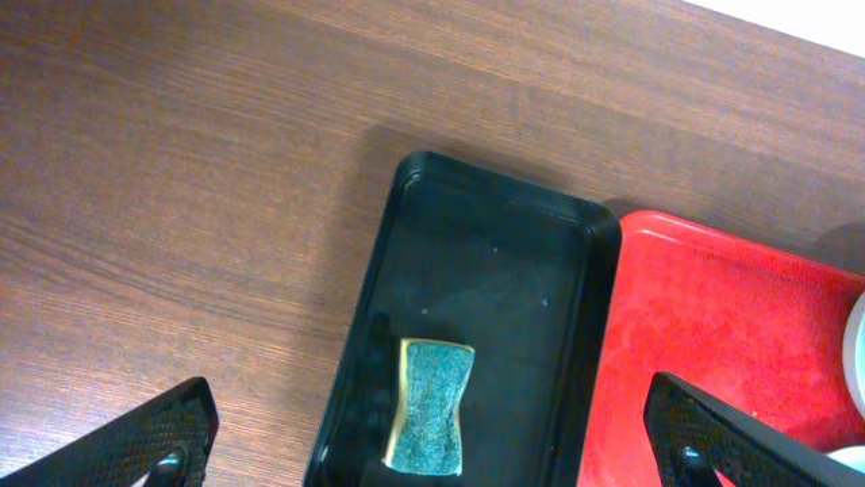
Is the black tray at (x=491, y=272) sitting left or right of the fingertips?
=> Right.
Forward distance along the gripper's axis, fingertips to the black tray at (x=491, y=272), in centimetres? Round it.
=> About 25 cm.
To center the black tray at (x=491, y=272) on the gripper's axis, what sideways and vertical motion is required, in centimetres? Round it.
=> Right: 5 cm, down: 11 cm.
